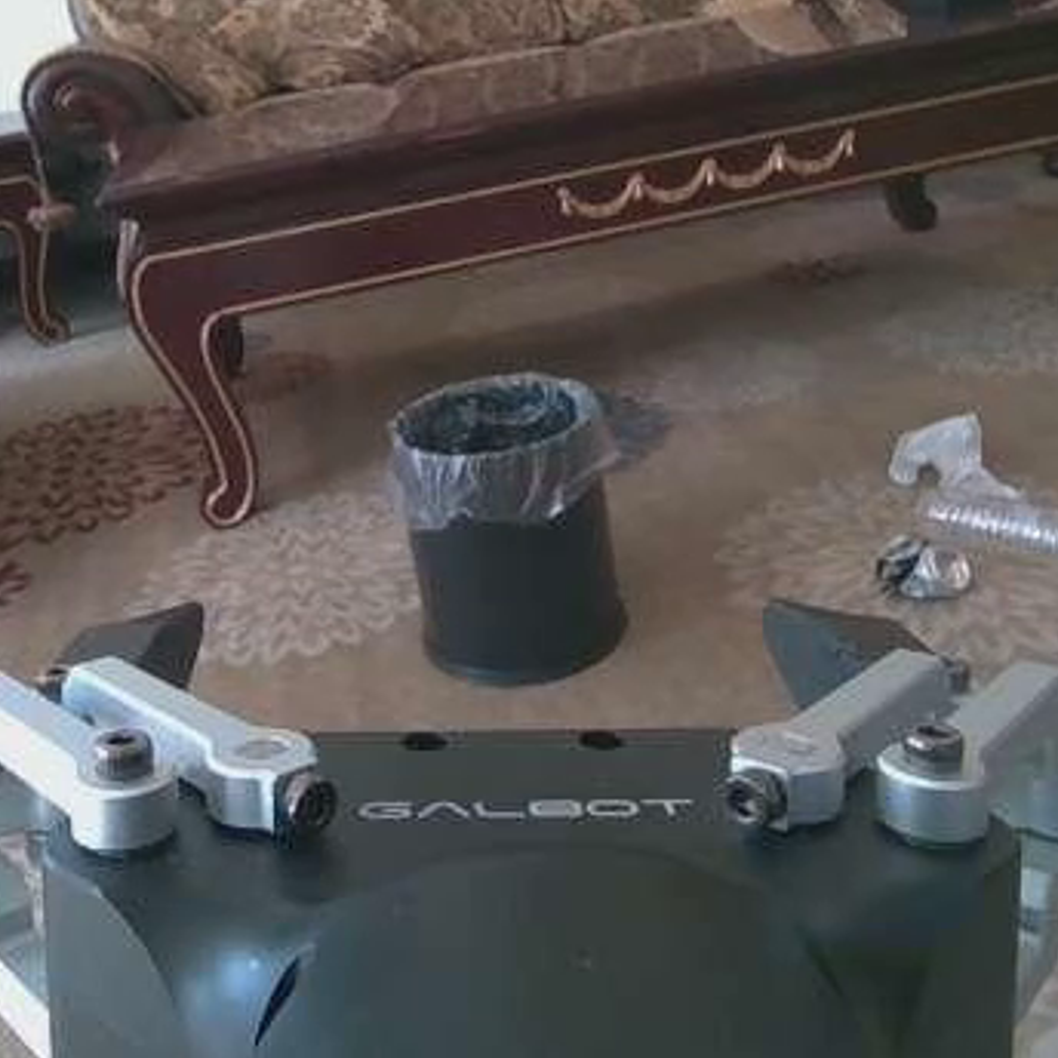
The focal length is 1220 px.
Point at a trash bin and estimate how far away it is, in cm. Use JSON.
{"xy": [552, 592], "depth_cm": 122.7}
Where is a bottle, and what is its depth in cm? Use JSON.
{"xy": [1004, 524], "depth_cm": 131.8}
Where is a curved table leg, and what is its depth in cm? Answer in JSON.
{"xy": [914, 210], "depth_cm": 259.2}
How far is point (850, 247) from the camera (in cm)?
257.2
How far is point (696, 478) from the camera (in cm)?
164.1
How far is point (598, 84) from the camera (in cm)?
172.1
